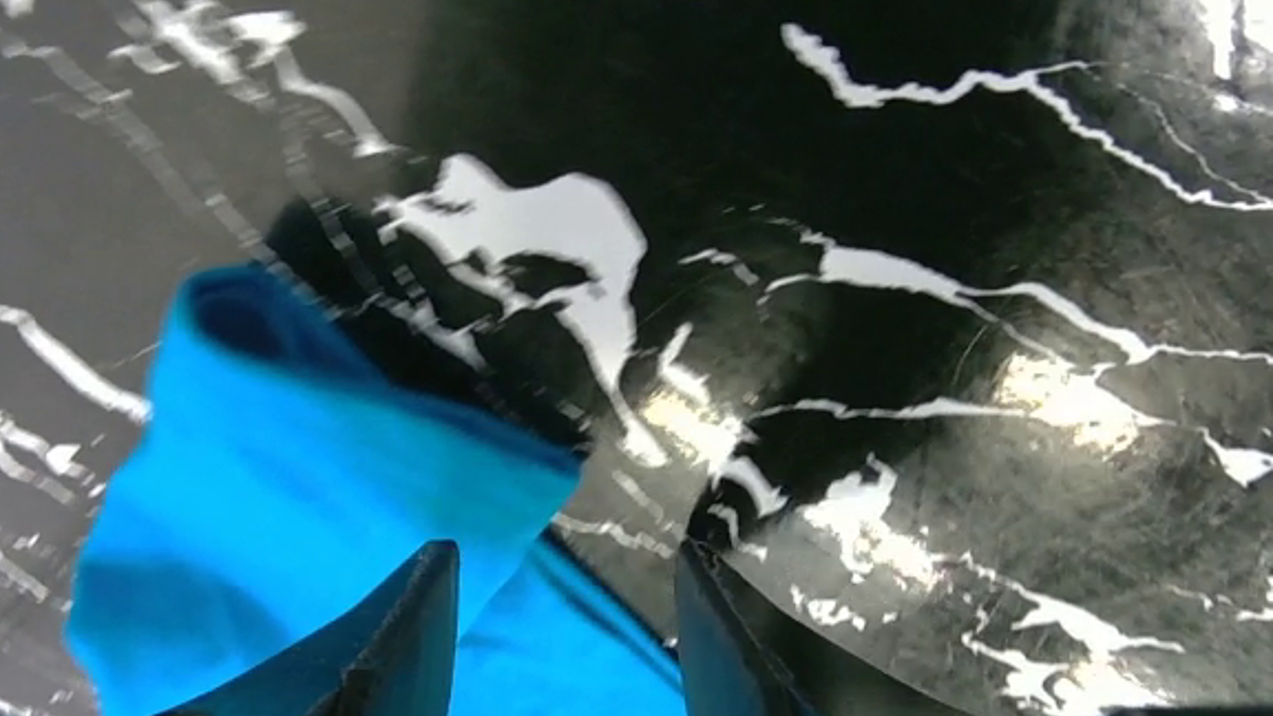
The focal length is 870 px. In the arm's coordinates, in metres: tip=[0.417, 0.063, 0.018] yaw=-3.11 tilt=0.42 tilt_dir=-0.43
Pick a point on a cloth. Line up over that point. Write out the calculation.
Cloth: at (288, 476)
Spot straight below the gripper: (586, 526)
Error right in the image ≈ -0.050 m
Error up in the image ≈ 0.011 m
Image right, in the arm's axes = (cos(yaw), sin(yaw)) = (cos(-3.11), sin(-3.11)) = (-1.000, -0.032)
Image up, in the arm's axes = (-sin(yaw), cos(yaw)) = (0.032, -1.000)
Move = error right × image right + error up × image up = -0.050 × (-1.000, -0.032) + 0.011 × (0.032, -1.000) = (0.050, -0.009) m
New position = tip + move = (0.417, 0.063) + (0.050, -0.009) = (0.467, 0.054) m
Distance to move = √(0.050² + (-0.009)²) = 0.051 m
Lined up already (within 0.02 m)? 0.051 ≥ 0.02, so no
